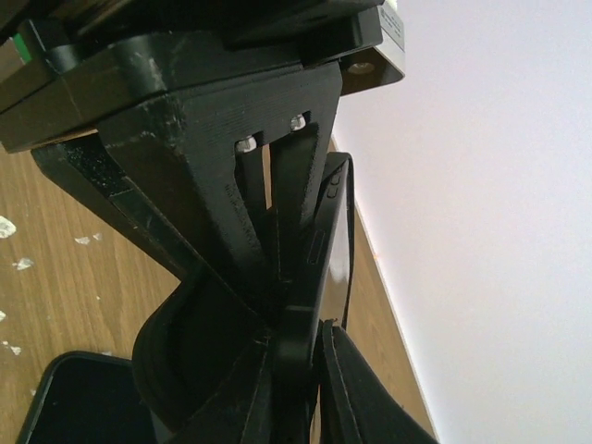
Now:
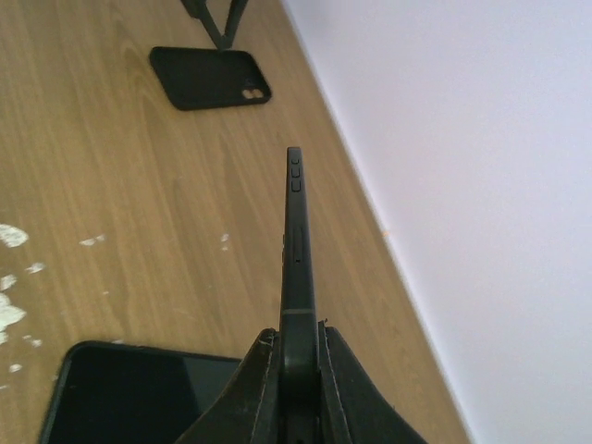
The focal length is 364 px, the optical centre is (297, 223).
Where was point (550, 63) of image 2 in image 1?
[550, 107]
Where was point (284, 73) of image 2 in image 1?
hidden
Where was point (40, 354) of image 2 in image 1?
[18, 364]
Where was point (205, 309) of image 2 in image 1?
hidden
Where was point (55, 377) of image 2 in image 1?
[34, 392]
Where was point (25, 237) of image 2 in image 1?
[13, 229]
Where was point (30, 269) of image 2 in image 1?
[16, 265]
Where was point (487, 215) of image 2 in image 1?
[480, 247]
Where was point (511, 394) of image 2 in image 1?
[493, 428]
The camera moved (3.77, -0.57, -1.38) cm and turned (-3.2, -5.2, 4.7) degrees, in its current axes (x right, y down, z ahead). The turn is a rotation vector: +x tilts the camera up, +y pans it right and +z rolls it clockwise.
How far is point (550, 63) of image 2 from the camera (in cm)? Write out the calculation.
In image 1: (550, 107)
Lens distortion: small
Without the rotation = (550, 107) rotated by (3.2, 5.2, -4.7) degrees = (596, 51)
Disparity in x = 596 - 550 = 46 px
Pixels from centre = 596 - 297 = 299 px
Depth = (focal length * move right - pixels from centre * move ahead) / disparity = (364 * 3.77 - 299 * (-1.38)) / 46 = (1372.28 - (-412.62)) / 46 = 1784.9 / 46 = 38.8 cm
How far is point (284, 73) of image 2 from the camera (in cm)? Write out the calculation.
In image 1: hidden, so can't triangulate
Estimated depth ≈ 53.4 cm
